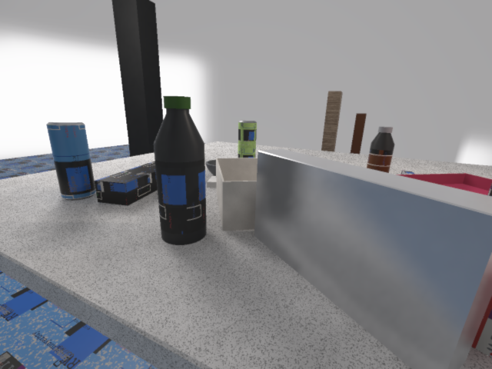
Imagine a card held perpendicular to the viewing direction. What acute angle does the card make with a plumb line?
17°.
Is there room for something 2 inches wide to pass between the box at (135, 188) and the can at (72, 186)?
No.
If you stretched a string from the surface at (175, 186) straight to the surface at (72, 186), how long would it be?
10 inches.
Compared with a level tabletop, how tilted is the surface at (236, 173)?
90°.
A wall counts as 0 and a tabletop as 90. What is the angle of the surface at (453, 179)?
1°.
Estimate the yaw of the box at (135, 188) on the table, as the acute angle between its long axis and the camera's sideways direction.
78°.
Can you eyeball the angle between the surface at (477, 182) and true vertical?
1°.
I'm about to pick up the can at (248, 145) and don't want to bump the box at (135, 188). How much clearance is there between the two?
8 inches.
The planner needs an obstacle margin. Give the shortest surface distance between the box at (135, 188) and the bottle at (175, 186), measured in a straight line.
5 inches.
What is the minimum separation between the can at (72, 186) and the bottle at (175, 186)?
8 inches.
